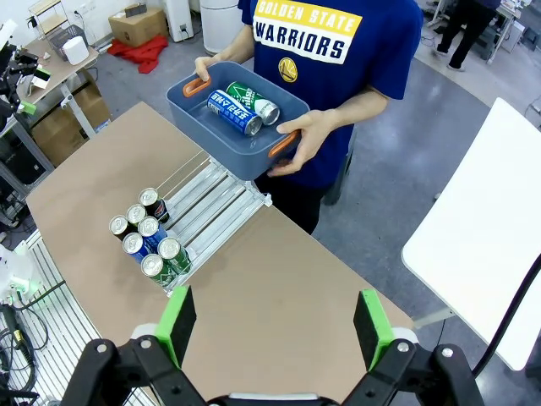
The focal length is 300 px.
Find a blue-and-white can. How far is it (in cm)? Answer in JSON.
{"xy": [243, 118], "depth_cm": 61.7}
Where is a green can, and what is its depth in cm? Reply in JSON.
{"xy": [250, 99], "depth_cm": 65.1}
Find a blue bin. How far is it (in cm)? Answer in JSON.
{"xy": [247, 156], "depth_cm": 54.9}
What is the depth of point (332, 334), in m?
0.692
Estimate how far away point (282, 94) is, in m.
0.629
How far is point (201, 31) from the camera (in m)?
2.762
